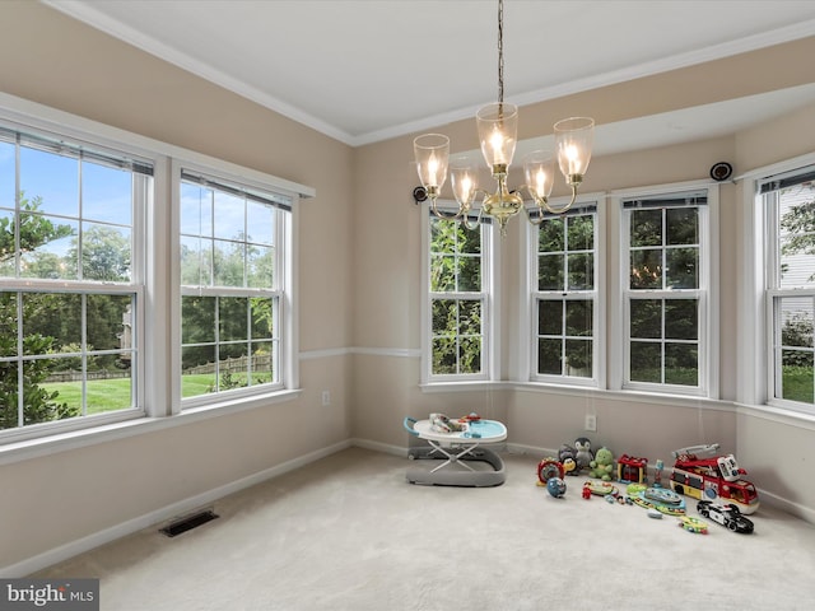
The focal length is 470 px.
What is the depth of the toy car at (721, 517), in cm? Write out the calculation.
Opposite edges: (698, 501), (754, 529)
Real span: about 35.5 cm
Span in the image = sqrt((754 - 698)^2 + (529 - 501)^2) = 63 px
Depth = focal length * real span / span in the image = 470 * 35.5 / 63 = 264.8 cm
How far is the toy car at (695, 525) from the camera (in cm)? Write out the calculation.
Opposite edges: (679, 520), (708, 530)
Real span: about 17.3 cm
Span in the image = sqrt((708 - 679)^2 + (530 - 520)^2) = 31 px
Depth = focal length * real span / span in the image = 470 * 17.3 / 31 = 262.3 cm
